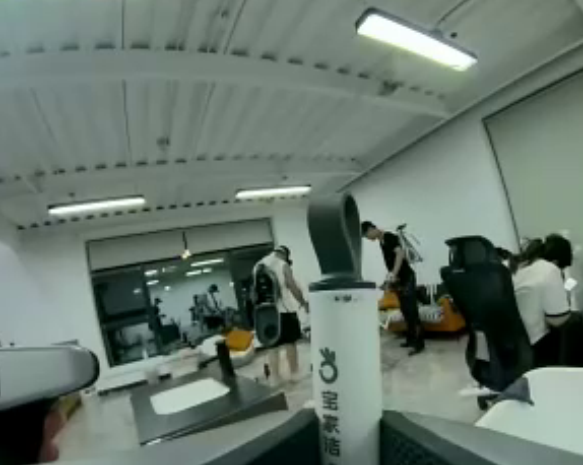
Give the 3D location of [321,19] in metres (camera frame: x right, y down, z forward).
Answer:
(0.164, -1.537, 1.979)

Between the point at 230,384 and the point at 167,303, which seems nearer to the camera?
the point at 230,384

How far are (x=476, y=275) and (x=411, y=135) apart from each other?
3107 millimetres

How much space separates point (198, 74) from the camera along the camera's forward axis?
2.06 metres

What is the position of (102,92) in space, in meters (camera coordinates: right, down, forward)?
(-1.542, -1.120, 2.261)

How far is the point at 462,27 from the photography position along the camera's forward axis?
2.06 metres

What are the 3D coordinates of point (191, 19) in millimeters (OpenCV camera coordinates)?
(-688, -1376, 1802)

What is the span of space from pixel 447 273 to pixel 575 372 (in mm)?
837

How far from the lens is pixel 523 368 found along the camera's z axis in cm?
107.2

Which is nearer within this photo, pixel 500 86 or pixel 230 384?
pixel 230 384

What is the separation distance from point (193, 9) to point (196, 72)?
43.4 cm

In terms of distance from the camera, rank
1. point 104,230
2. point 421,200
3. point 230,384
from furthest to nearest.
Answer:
1. point 104,230
2. point 421,200
3. point 230,384

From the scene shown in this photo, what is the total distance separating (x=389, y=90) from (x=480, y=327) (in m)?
2.01

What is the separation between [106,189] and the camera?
3.76 m

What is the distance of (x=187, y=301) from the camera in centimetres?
517.0

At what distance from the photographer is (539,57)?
7.184ft

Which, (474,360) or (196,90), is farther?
(196,90)

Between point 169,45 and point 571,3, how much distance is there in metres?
3.23

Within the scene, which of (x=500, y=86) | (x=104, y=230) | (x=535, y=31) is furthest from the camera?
(x=104, y=230)

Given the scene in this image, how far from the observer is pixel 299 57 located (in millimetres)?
2360

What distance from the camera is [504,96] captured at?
9.264 feet

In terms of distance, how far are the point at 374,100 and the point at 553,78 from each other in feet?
6.39

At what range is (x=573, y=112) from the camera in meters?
2.20
